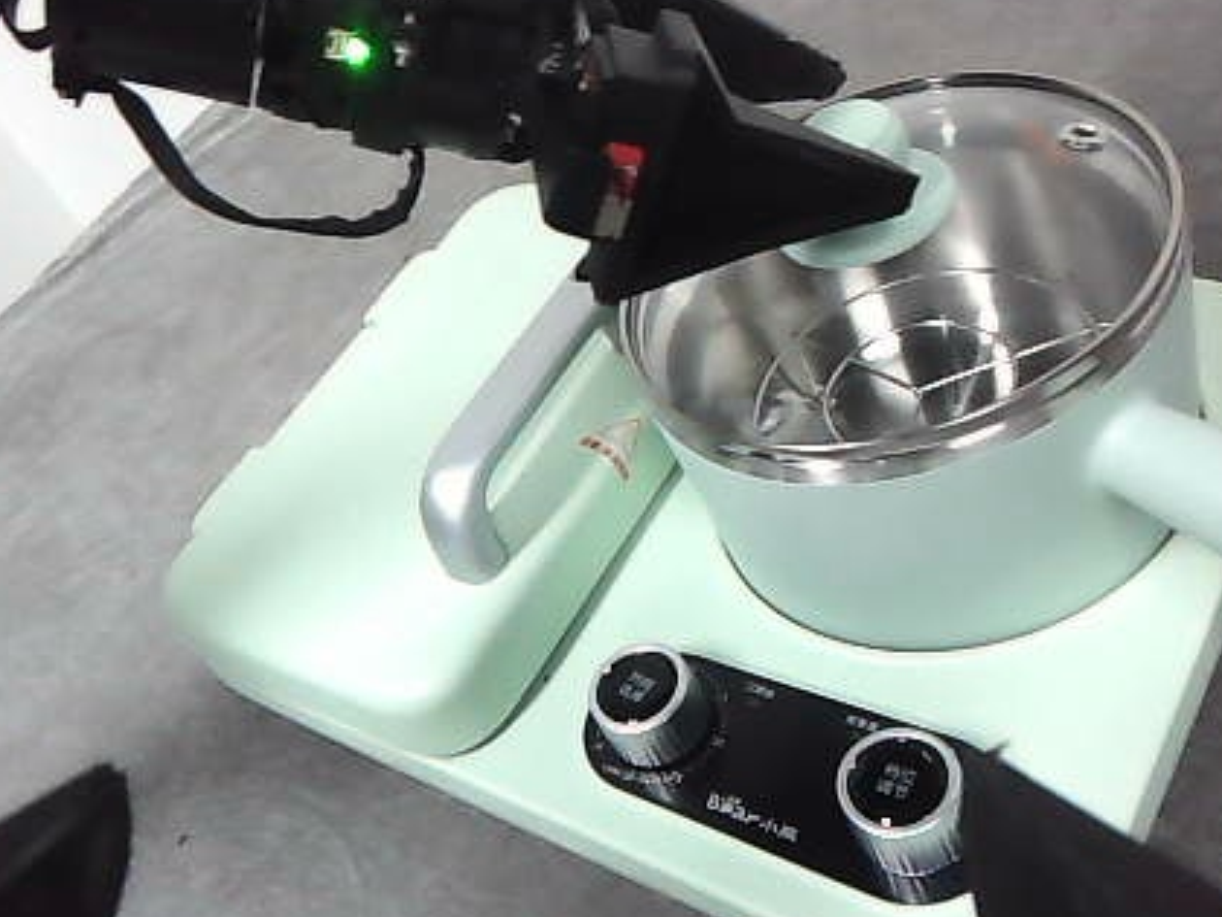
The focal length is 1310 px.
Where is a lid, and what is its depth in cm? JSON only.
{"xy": [923, 333], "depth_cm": 36.7}
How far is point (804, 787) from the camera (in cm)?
37.3
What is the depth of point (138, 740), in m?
0.585
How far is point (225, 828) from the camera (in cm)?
52.9
